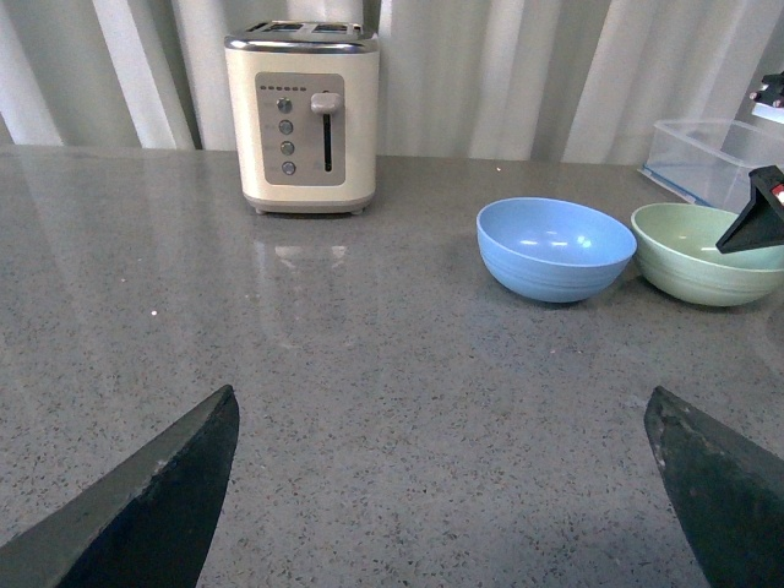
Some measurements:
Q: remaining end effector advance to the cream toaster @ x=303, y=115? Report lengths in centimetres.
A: ~43.0 centimetres
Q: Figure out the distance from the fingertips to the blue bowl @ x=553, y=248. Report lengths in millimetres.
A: ~409 millimetres
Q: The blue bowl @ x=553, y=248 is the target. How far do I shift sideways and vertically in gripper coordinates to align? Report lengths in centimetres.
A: 14.9 centimetres right, 12.4 centimetres down
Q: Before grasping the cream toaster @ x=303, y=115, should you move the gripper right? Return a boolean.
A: False
